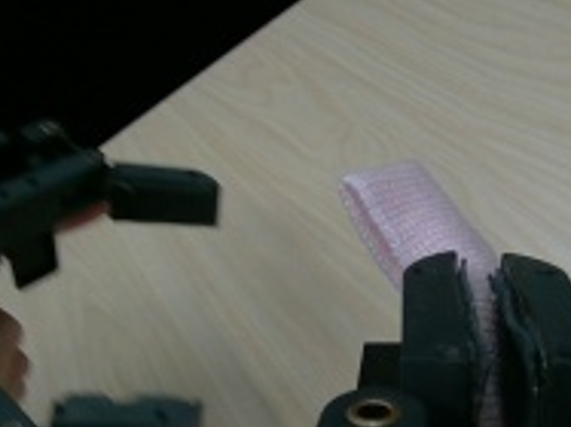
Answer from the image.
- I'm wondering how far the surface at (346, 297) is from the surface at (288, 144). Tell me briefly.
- Estimated: 136 millimeters.
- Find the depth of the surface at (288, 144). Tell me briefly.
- It's 423 millimeters away.
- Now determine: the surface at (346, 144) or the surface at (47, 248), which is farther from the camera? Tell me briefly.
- Probably the surface at (346, 144).
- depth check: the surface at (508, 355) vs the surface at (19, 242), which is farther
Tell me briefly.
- The surface at (19, 242).
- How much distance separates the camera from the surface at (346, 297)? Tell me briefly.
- The camera is 317 millimeters from the surface at (346, 297).
